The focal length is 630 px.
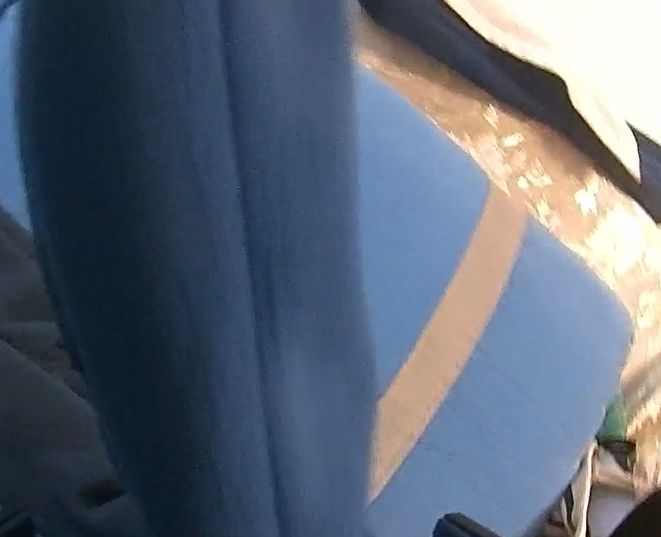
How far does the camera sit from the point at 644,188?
0.61m

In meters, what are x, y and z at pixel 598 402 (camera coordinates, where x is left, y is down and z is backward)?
(-0.231, 0.105, -0.496)

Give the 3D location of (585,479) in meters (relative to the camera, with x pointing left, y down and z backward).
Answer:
(-0.221, 0.168, -0.484)

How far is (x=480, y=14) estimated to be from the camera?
1.713ft

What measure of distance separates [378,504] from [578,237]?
0.35 metres

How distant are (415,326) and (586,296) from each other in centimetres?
17.8

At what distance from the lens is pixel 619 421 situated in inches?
22.06

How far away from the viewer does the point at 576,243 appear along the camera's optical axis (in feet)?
2.02

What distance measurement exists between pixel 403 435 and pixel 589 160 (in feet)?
1.16

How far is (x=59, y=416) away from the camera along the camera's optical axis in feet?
0.97

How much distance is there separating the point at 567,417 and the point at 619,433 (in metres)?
0.12

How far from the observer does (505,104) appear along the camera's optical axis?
576 mm

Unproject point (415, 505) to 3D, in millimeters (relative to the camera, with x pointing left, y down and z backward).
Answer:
(-64, 167, -431)

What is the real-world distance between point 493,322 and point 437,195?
10.0 centimetres

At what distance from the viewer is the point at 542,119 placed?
575 millimetres

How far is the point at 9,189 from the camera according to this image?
35.1 centimetres

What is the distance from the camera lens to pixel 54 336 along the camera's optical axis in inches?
12.70

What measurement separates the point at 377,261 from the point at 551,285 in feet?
0.52
